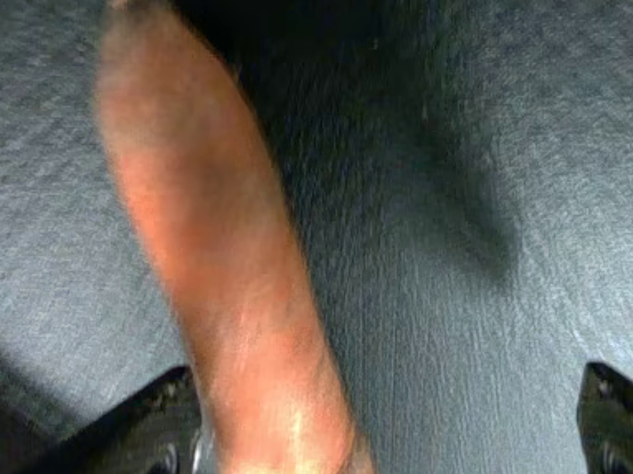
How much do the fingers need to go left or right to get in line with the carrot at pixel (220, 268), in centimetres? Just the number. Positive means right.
-2.4
